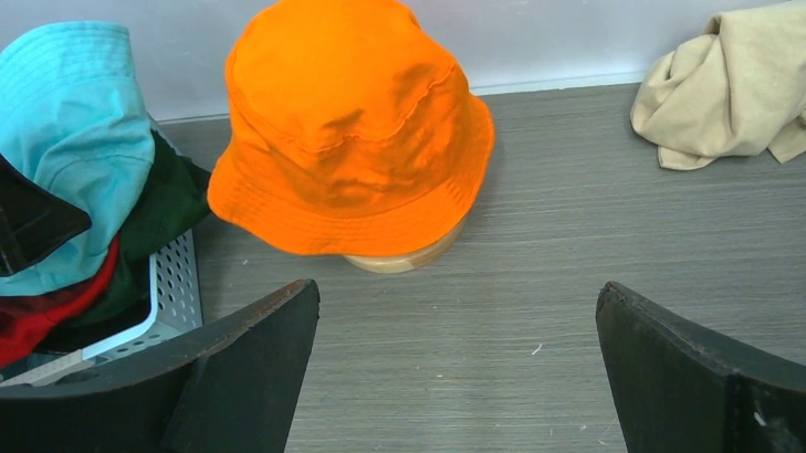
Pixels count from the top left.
> If the gripper moves 20 in in the direction it points, is it still short of the beige cloth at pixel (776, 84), or not? True or false?
False.
> If the gripper moves 10 in in the direction it points, is it still short of the orange bucket hat at pixel (349, 172), or not? True or false?
False.
> If the gripper moves 5.4 in in the direction it points, is it still short of the teal bucket hat at pixel (76, 139), or not? True or false?
True.
